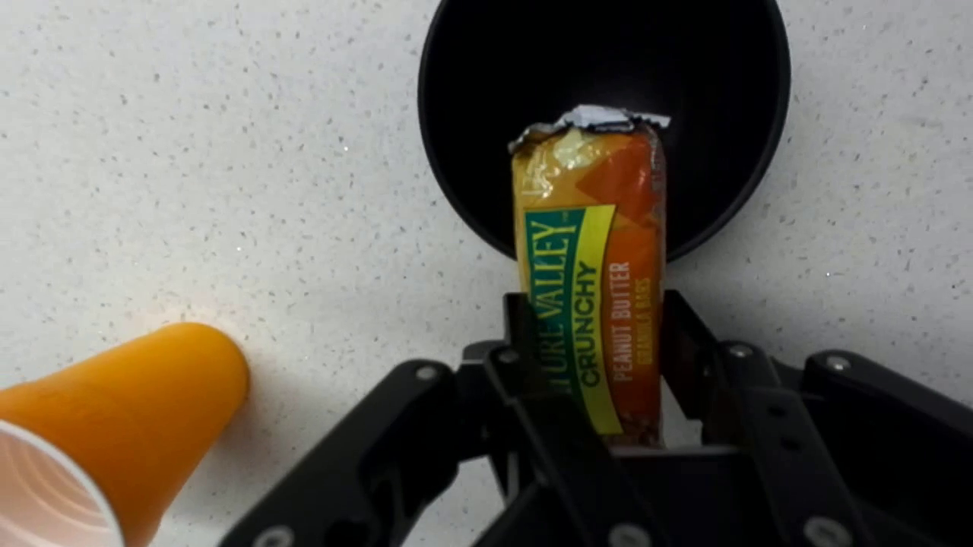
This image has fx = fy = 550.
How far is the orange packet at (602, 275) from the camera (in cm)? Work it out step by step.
Real size ≈ 3.8 cm
Opposite edges: (520, 274), (662, 276)
Size in pixels = √((662 - 520)² + (276 - 274)²) = 142 px
Depth = focal length × real size / size in pixels = 550 × 3.8 / 142 = 14.7 cm
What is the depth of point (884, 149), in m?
0.240
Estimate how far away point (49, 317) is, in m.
0.293
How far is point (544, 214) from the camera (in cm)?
14.7
